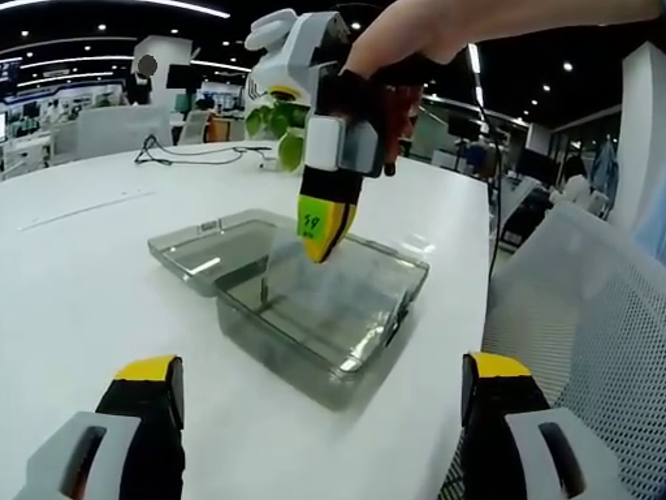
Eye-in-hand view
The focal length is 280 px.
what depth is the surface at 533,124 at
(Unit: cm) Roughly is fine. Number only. 422
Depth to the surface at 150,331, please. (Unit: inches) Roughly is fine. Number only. 7
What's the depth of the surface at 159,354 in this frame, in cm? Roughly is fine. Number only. 16
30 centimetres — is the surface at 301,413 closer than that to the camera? yes
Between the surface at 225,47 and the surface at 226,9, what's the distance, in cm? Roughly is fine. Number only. 110
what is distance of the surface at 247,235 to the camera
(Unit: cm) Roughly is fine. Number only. 30
